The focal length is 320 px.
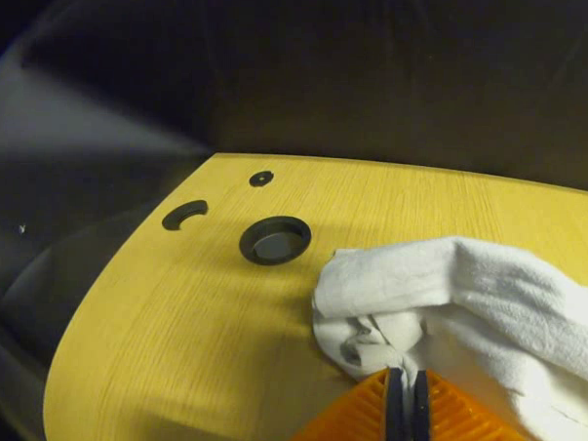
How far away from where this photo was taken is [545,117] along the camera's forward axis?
0.575ft

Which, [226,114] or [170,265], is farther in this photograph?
[226,114]

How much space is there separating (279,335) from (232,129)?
9.13 inches

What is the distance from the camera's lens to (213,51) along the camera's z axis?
0.757 ft

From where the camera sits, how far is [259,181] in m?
0.290

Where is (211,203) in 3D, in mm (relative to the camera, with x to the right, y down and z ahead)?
(-77, -18, 277)

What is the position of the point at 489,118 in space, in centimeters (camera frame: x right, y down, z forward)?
(14.8, -9.8, 20.2)

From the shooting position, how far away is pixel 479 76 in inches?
6.88

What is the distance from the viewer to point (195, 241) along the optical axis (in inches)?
9.39

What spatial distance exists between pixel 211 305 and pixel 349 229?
0.377ft

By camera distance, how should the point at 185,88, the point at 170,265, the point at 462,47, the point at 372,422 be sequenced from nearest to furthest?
the point at 372,422 < the point at 462,47 < the point at 170,265 < the point at 185,88

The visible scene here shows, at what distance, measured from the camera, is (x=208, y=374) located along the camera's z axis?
6.07 inches

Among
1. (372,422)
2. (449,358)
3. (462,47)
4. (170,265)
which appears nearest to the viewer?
(372,422)

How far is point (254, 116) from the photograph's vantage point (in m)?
0.286

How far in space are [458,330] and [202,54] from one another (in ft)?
0.975

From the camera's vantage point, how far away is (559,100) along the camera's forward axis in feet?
0.511

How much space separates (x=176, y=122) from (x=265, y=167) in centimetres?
12.2

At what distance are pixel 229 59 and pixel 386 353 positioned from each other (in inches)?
10.66

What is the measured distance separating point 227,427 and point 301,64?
27.6cm

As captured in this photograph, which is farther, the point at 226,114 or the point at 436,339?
the point at 226,114

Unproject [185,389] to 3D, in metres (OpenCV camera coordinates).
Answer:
(-0.072, 0.102, 0.147)

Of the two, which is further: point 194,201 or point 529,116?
point 194,201

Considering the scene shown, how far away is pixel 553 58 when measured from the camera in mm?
131
